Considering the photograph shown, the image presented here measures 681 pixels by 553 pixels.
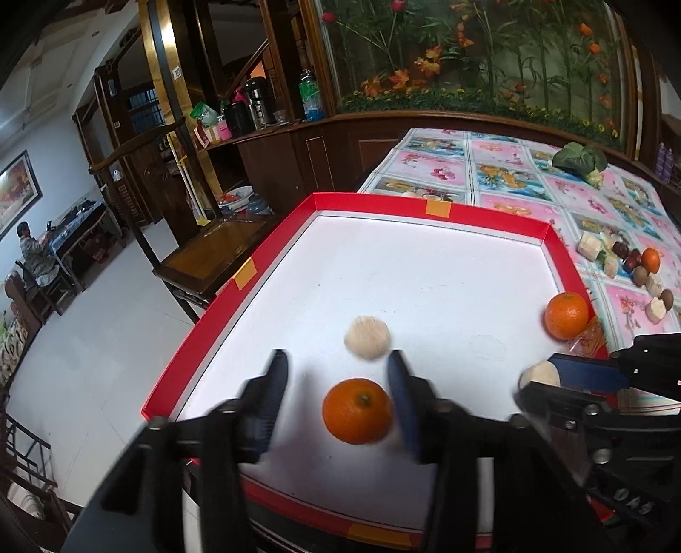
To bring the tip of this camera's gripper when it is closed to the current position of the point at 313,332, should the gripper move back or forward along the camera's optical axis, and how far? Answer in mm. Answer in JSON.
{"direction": "forward", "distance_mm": 38}

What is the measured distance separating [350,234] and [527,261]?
175 mm

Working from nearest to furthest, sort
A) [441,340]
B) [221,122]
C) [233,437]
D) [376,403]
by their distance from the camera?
[233,437] < [376,403] < [441,340] < [221,122]

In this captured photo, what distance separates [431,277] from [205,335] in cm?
16.9

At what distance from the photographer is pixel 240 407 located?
77 millimetres

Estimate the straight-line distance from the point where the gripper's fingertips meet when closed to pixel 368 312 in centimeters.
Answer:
5.3

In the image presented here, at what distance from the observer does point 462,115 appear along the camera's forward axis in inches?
37.65

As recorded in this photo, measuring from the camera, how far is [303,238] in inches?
10.03

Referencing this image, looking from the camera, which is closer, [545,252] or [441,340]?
[441,340]

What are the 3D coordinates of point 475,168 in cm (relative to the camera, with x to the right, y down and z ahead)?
(23.9, -20.7, 37.6)

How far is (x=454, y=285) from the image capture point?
186mm

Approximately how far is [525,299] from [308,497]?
195 mm

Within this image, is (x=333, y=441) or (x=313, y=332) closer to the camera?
(x=333, y=441)

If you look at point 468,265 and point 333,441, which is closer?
point 333,441

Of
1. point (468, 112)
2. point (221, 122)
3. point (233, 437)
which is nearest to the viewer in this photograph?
point (233, 437)

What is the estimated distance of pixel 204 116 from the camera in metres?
1.329

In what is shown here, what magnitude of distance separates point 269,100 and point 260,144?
16.78 inches

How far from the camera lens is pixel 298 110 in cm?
126.7

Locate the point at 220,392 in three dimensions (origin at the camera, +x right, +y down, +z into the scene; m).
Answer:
(-0.072, 0.065, 0.142)

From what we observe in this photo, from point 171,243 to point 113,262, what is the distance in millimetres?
1111

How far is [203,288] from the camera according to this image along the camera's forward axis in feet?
2.297

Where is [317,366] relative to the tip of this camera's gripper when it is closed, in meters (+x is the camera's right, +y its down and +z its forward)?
(-0.012, 0.012, 0.019)

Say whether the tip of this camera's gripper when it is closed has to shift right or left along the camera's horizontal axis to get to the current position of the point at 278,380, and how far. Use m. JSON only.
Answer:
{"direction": "left", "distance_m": 0.025}

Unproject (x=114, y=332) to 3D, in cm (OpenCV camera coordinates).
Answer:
(-159.7, 32.3, 135.3)

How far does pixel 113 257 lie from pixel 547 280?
12.383 feet

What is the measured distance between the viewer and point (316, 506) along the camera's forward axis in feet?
0.299

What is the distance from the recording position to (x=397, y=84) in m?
1.014
